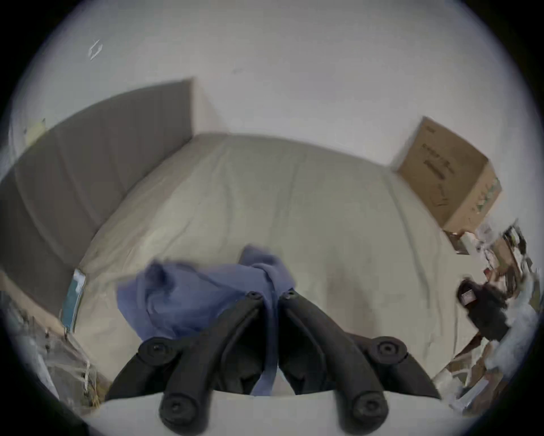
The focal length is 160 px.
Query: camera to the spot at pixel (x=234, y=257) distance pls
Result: 33.3 cm
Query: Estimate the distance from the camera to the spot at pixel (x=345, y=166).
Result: 74.9 cm
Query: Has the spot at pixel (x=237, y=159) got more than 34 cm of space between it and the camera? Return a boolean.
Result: true
